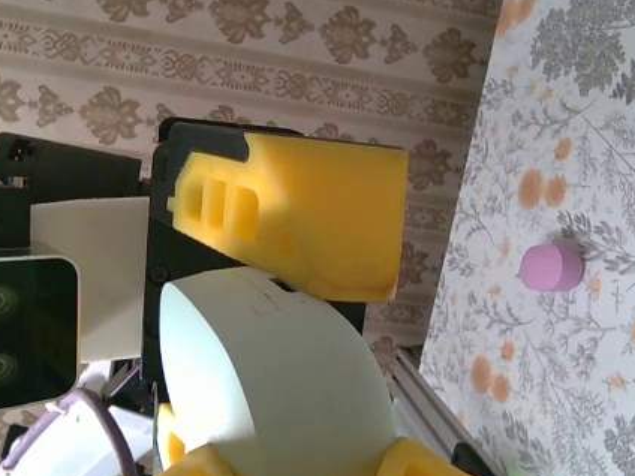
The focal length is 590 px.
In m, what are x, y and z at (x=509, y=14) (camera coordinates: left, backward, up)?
(-0.214, -0.664, 0.249)

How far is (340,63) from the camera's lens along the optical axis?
737 millimetres

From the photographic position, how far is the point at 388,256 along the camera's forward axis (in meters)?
0.120

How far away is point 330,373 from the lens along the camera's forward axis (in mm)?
86

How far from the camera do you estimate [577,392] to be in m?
0.487

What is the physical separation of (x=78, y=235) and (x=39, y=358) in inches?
1.65

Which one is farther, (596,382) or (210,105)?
(210,105)

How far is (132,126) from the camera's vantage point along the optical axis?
2.303 ft

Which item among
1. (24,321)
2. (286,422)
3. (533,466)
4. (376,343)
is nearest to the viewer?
(286,422)

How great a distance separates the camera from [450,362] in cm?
70.1

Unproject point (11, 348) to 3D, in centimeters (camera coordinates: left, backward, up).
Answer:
(8.3, -15.4, -3.0)

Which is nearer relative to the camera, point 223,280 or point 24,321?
point 223,280

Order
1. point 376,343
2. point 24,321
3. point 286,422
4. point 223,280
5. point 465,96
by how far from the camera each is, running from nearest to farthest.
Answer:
1. point 286,422
2. point 223,280
3. point 24,321
4. point 465,96
5. point 376,343

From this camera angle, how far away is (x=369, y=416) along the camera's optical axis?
0.086 meters

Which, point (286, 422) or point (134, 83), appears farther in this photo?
point (134, 83)

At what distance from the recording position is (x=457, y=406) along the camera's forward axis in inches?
26.34

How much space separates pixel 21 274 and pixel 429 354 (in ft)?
2.161

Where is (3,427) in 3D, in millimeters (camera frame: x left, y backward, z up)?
(422, -756, -254)

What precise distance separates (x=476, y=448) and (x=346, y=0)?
0.539 meters

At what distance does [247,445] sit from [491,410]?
0.575 m

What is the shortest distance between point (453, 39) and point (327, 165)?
2.318 ft

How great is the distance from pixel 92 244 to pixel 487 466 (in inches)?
20.89

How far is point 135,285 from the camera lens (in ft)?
0.643
